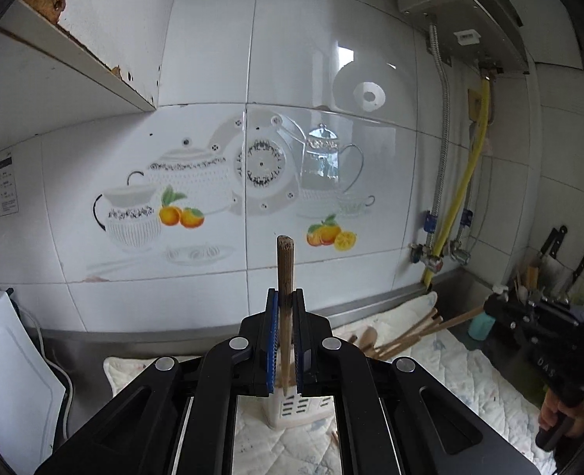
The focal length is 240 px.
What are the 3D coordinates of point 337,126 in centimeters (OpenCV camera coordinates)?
(7.2, -17.4, 34.5)

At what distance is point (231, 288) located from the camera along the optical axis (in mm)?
380

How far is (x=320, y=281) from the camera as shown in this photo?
438mm

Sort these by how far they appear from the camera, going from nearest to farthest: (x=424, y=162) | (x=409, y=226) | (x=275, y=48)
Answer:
(x=275, y=48) → (x=424, y=162) → (x=409, y=226)

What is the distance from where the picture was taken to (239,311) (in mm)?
401

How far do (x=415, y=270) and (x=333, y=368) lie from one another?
0.551m

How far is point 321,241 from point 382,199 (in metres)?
0.143

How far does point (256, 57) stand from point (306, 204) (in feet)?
0.781

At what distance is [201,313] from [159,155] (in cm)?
26.2

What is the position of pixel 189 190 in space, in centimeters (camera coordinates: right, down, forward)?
(-14.0, -6.5, 30.4)

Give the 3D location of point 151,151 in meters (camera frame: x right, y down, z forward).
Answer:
(-0.186, -0.114, 0.266)

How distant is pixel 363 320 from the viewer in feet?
1.554

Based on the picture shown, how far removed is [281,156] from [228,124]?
0.296 ft

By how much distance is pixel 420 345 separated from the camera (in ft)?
1.588

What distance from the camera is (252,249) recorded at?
36.8 cm

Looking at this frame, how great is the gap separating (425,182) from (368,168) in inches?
6.49

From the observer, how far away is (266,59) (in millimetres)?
272

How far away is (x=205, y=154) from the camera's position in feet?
0.969

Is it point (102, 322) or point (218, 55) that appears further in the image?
point (102, 322)

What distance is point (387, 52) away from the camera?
32.1cm

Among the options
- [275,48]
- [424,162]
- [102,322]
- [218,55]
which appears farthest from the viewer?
[424,162]

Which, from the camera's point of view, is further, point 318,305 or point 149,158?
point 318,305

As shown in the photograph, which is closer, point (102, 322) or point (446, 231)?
point (102, 322)
